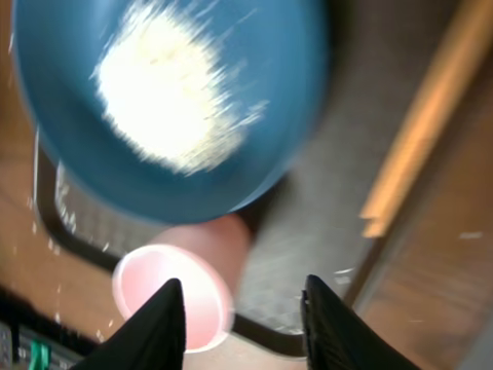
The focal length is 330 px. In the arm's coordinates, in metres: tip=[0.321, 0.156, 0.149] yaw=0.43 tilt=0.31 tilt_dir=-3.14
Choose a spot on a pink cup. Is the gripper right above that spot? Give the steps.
Pink cup: pixel (195, 253)
Spot straight below the gripper: (301, 170)
Gap right in the image ≈ -0.053 m
Gap up in the image ≈ -0.038 m
Image right, in the arm's axes = (cos(yaw), sin(yaw)) = (cos(0.43), sin(0.43)) = (0.909, 0.417)
Image up, in the arm's axes = (-sin(yaw), cos(yaw)) = (-0.417, 0.909)
Move = gap right × image right + gap up × image up = -0.053 × (0.909, 0.417) + (-0.038) × (-0.417, 0.909) = (-0.032, -0.057) m
Target = tip + move = (0.321, 0.156) + (-0.032, -0.057) = (0.289, 0.099) m
Length of the move = √((-0.032)² + (-0.057)²) = 0.065 m
Lined up (within 0.02 m)? 0.065 ≥ 0.02, so no
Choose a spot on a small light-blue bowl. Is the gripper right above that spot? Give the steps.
Small light-blue bowl: pixel (63, 29)
Spot straight below the gripper: (301, 170)
Gap right in the image ≈ -0.170 m
Gap up in the image ≈ 0.097 m
Image right, in the arm's axes = (cos(yaw), sin(yaw)) = (cos(0.43), sin(0.43)) = (0.909, 0.417)
Image up, in the arm's axes = (-sin(yaw), cos(yaw)) = (-0.417, 0.909)
Move = gap right × image right + gap up × image up = -0.170 × (0.909, 0.417) + 0.097 × (-0.417, 0.909) = (-0.195, 0.017) m
Target = tip + move = (0.321, 0.156) + (-0.195, 0.017) = (0.126, 0.173) m
Length of the move = √((-0.195)² + 0.017²) = 0.196 m
Lined up (within 0.02 m)? 0.196 ≥ 0.02, so no
